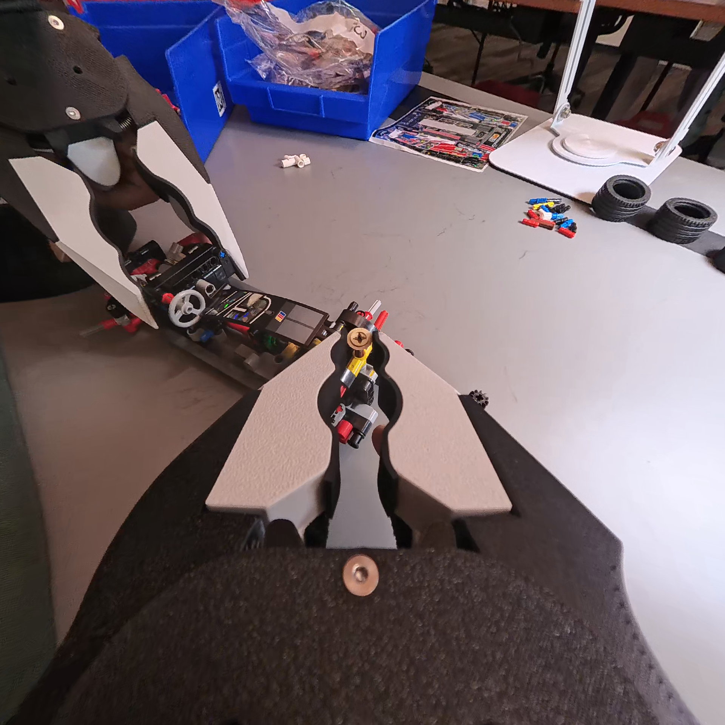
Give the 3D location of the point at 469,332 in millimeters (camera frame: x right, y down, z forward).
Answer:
(82, -23, 233)

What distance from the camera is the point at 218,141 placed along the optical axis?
0.418 meters

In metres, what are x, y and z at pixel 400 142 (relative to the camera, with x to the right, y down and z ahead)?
(0.051, -0.297, 0.410)

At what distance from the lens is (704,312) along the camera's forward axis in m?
0.242

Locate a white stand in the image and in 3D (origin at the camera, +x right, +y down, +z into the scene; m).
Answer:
(580, 151), at (0.266, -0.257, 0.370)

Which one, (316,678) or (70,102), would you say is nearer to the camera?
(316,678)

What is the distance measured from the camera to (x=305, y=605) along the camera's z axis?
46 mm

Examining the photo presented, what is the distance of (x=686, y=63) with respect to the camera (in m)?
1.059

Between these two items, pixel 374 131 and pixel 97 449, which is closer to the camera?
pixel 97 449

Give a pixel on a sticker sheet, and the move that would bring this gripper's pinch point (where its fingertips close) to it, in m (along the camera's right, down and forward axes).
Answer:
(447, 133), offset (0.119, -0.306, 0.274)

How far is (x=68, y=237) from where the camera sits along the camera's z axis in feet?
0.554

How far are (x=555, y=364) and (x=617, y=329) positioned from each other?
0.219 ft

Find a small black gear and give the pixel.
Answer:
[479, 398]

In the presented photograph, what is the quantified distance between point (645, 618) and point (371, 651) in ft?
0.589

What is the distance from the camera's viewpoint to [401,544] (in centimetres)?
15.7

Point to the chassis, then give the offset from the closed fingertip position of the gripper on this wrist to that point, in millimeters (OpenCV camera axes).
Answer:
(290, 320), offset (-39, -9, 13)

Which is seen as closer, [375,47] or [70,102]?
[70,102]

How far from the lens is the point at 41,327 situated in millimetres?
237

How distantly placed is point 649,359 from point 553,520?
0.232m

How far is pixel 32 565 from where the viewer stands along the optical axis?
14.5 centimetres

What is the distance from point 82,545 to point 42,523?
2.8cm
